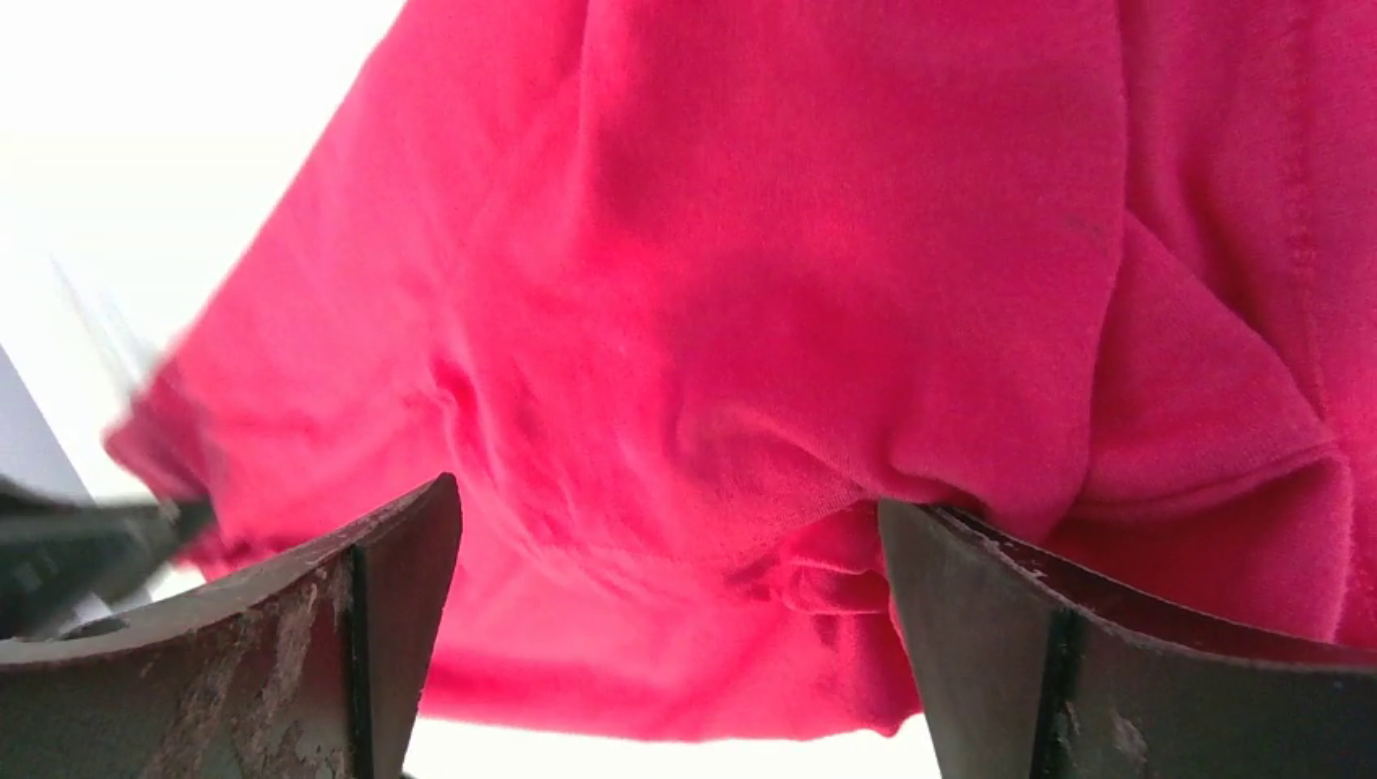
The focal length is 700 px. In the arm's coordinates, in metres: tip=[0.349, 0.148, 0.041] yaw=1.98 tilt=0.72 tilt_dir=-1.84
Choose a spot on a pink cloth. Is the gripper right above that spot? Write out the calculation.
Pink cloth: at (715, 268)
Where the gripper would land: (689, 475)
Error right in the image ≈ 0.001 m
Error up in the image ≈ 0.045 m
Image right, in the arm's axes = (cos(yaw), sin(yaw)) = (cos(1.98), sin(1.98)) = (-0.398, 0.917)
Image up, in the arm's axes = (-sin(yaw), cos(yaw)) = (-0.917, -0.398)
Move = error right · image right + error up · image up = 0.001 · (-0.398, 0.917) + 0.045 · (-0.917, -0.398) = (-0.042, -0.017) m
New position = tip + move = (0.349, 0.148) + (-0.042, -0.017) = (0.307, 0.131) m
Length of the move = √((-0.042)² + (-0.017)²) = 0.045 m
Lined up (within 0.02 m)? 0.045 ≥ 0.02, so no
